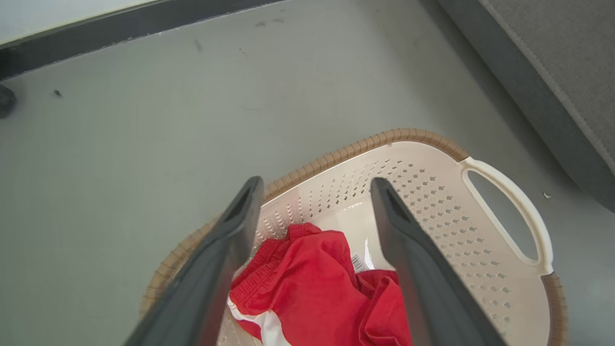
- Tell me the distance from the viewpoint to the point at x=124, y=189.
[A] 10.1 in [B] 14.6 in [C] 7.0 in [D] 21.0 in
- B
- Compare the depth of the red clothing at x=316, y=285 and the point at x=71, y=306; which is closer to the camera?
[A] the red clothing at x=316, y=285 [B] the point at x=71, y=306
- A
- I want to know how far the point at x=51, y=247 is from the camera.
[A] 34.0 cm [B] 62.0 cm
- A
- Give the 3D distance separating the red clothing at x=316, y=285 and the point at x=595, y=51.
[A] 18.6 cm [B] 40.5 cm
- B
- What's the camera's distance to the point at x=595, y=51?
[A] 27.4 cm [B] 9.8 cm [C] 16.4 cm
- A
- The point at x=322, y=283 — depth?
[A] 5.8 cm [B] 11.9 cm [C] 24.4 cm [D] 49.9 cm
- C
